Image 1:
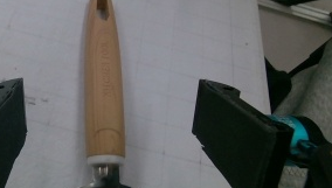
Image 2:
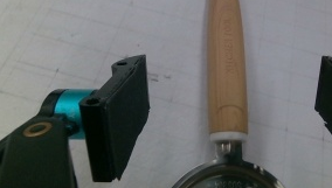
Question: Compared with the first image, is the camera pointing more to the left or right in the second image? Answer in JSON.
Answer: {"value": "left"}

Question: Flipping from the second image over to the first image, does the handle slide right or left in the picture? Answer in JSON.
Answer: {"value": "left"}

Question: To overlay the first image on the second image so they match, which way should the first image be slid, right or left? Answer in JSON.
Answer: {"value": "right"}

